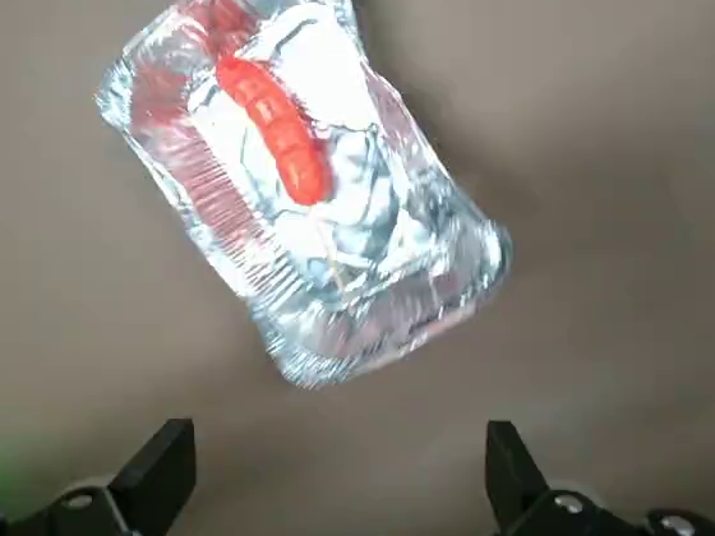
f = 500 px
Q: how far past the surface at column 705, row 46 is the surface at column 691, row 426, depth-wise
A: The surface at column 691, row 426 is more remote from the camera than the surface at column 705, row 46 by 7.4 cm.
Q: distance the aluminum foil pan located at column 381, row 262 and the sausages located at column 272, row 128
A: The actual distance between the aluminum foil pan located at column 381, row 262 and the sausages located at column 272, row 128 is close to 10.7 cm.
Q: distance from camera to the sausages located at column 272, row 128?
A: The sausages located at column 272, row 128 appears at a camera distance of 30.0 cm.
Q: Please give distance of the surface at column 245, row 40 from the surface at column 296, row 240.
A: The surface at column 245, row 40 and the surface at column 296, row 240 are 12.3 cm apart.
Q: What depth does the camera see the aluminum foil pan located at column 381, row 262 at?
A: The aluminum foil pan located at column 381, row 262 has a depth from the camera of 32.1 cm.
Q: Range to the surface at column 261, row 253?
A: The surface at column 261, row 253 has a depth from the camera of 31.6 cm.
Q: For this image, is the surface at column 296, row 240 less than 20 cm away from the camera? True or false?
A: False.
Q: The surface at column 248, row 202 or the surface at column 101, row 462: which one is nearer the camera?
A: Comparing the surface at column 248, row 202 and the surface at column 101, row 462, the smaller distance from the camera belongs to the surface at column 248, row 202.
